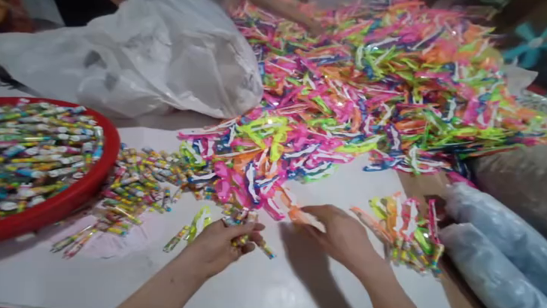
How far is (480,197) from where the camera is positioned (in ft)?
1.660

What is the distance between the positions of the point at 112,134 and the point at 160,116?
22.5cm

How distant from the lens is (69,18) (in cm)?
94.9

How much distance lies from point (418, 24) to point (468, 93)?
14.84 inches

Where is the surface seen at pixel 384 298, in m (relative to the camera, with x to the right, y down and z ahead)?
(0.127, 0.221, 0.265)

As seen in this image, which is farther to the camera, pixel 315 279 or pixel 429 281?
pixel 429 281

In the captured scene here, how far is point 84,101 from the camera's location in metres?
0.610

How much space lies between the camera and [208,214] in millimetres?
421

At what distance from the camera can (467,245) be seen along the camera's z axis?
0.417 m

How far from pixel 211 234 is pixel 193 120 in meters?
0.456

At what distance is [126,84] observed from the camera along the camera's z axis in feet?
1.603

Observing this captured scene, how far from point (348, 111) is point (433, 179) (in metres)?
0.361

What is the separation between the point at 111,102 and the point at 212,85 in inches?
8.89

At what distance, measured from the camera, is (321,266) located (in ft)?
1.250

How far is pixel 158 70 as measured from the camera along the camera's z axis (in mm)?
580

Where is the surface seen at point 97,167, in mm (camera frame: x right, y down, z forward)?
(-281, 29, 368)

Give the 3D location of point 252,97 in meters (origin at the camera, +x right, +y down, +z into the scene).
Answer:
(-0.063, -0.217, 0.700)

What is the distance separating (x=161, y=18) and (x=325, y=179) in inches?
26.57

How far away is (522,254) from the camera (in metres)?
0.417
